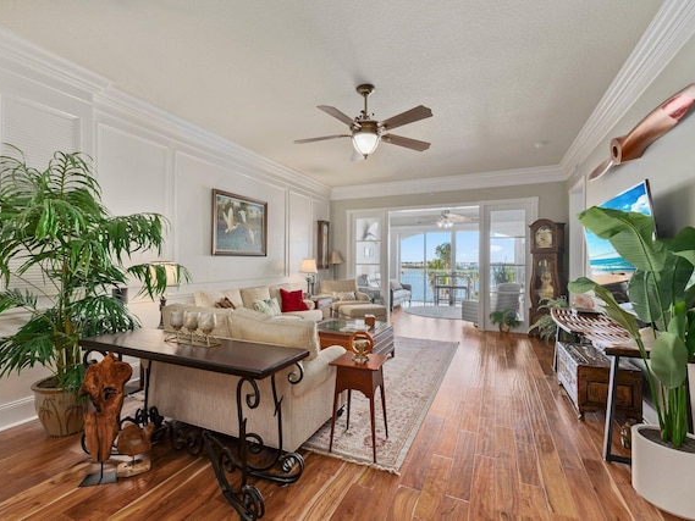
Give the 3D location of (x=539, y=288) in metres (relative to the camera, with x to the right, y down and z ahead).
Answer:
(3.14, 0.46, 5.61)

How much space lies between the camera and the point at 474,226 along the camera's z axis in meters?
9.32

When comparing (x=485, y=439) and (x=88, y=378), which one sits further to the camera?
(x=485, y=439)

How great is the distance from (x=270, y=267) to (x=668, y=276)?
4.82 m

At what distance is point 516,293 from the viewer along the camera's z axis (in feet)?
19.8

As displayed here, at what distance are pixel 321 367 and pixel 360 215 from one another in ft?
17.7

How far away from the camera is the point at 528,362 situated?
4.28 metres

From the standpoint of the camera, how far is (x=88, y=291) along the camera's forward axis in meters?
2.50

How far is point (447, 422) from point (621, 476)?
3.48 ft

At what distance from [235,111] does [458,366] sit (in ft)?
12.8

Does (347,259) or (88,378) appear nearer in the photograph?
(88,378)

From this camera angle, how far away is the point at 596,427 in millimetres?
2633

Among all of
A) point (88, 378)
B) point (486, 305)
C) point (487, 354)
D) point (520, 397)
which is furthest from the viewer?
point (486, 305)

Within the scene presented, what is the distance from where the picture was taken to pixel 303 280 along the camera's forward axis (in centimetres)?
643

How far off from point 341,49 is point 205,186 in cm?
266

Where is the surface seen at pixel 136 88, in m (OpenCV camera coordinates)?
(-2.02, -1.64, 3.20)

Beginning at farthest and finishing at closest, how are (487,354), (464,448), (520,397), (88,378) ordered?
(487,354), (520,397), (464,448), (88,378)

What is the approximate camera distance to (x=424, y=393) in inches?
129

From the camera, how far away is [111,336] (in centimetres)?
228

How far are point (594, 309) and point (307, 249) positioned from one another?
15.0 ft

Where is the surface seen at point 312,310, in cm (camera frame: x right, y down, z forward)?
(-57, 80, 540)

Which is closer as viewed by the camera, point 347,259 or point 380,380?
point 380,380

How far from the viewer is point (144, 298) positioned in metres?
3.53
